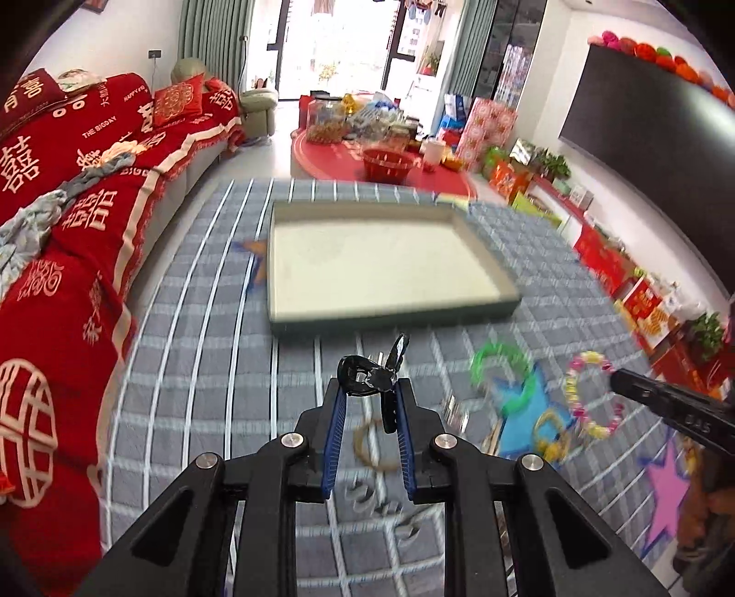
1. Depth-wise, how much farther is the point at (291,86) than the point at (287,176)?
1.50m.
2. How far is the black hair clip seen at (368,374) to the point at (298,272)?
0.22m.
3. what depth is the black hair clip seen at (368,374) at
0.12m.
